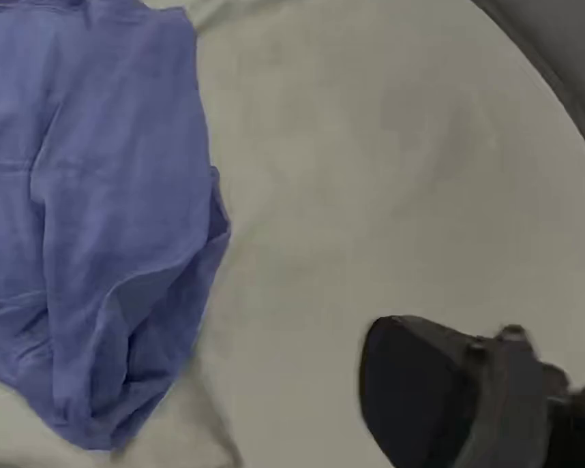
distance camera the surface at (241, 201)
=> 27.7 centimetres.
Work out how far the surface at (23, 9) is from the camera's viewpoint.
=> 30.0 centimetres.
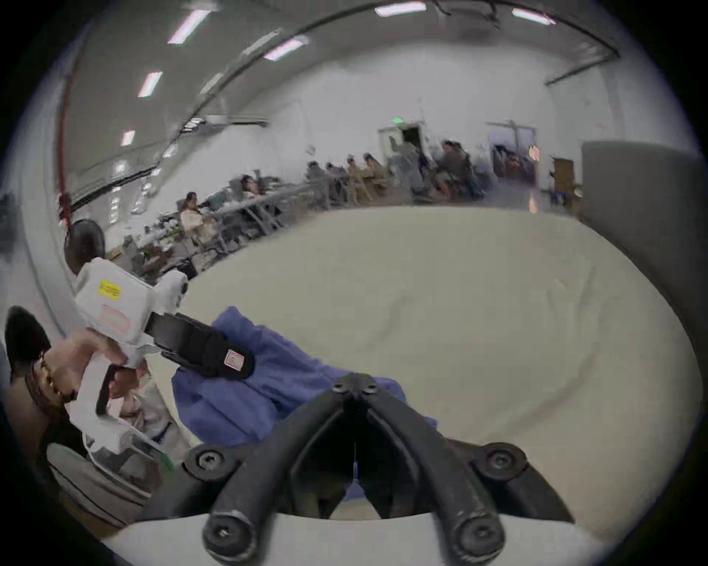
distance camera the surface at (288, 138)
=> 676.6 centimetres.
Work out how far the surface at (294, 227) is from the camera's viewpoint.
=> 132.4 centimetres.
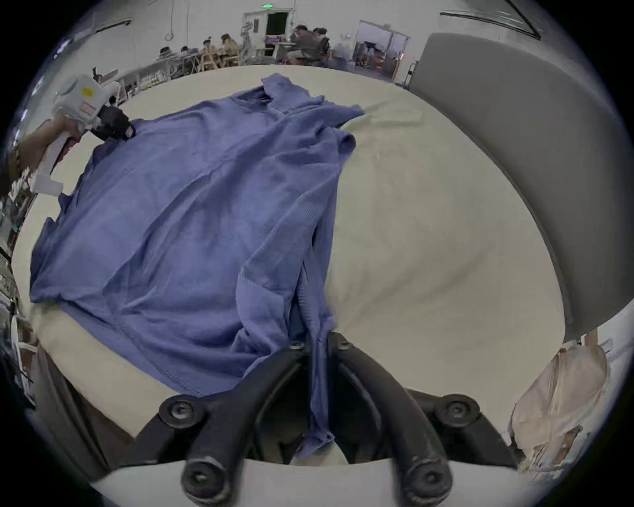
distance camera the surface at (455, 114)
=> 51.4 centimetres.
Work out how far the surface at (337, 88) is from the camera's viewpoint.
=> 49.3 centimetres.
